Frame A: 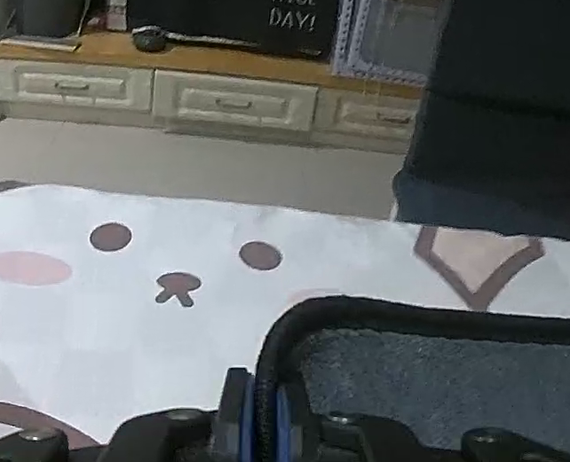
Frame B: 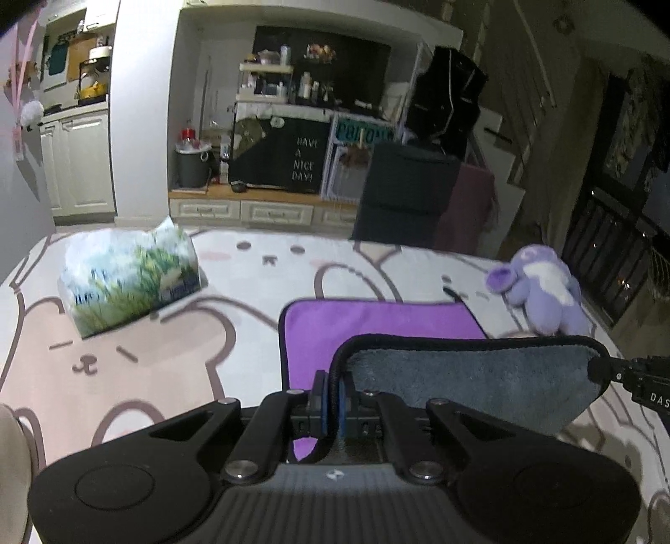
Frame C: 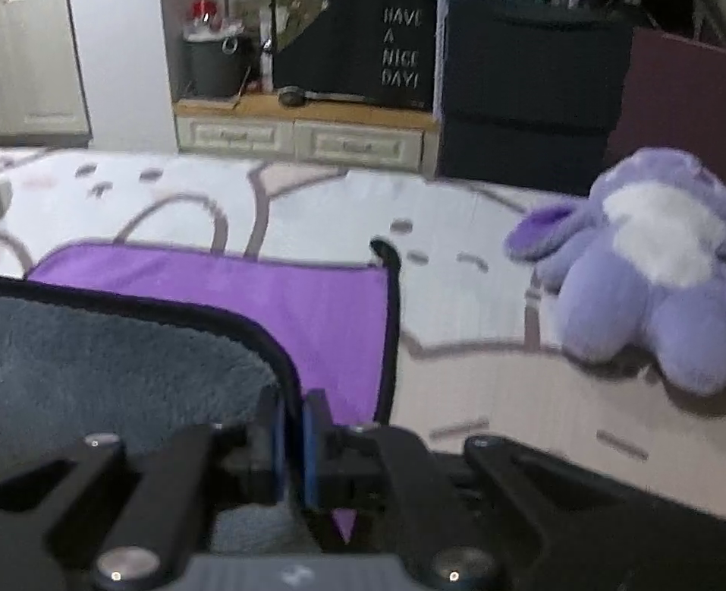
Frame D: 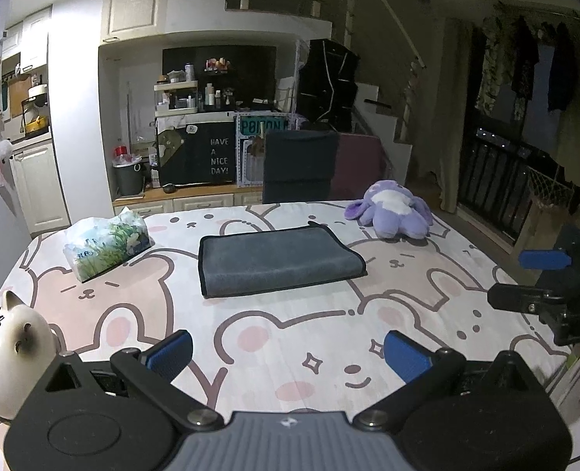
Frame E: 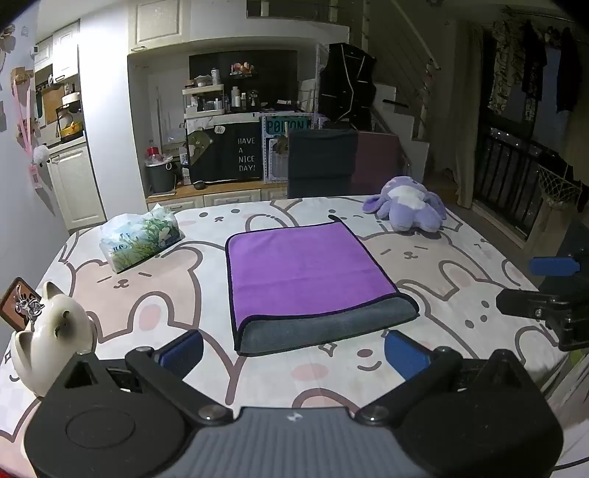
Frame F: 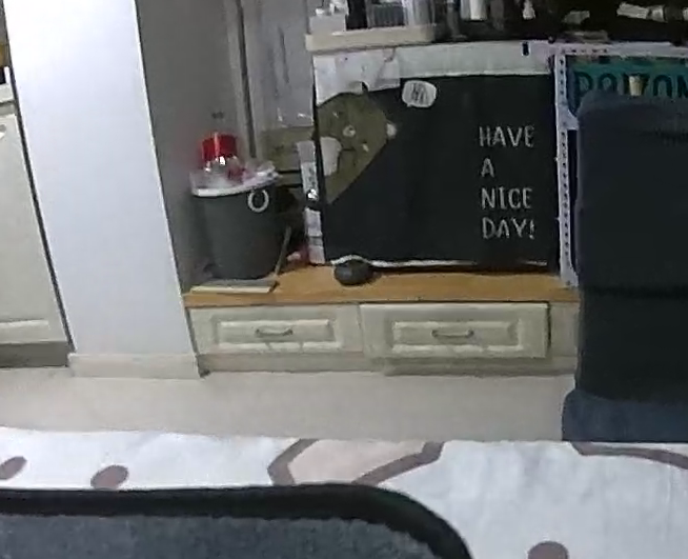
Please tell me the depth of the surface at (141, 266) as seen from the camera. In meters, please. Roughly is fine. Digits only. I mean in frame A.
0.4
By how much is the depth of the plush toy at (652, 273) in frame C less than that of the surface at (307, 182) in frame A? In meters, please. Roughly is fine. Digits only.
1.6
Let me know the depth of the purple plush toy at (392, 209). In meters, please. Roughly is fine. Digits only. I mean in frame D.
0.7
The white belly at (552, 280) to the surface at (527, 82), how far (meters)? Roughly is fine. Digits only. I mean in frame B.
2.1
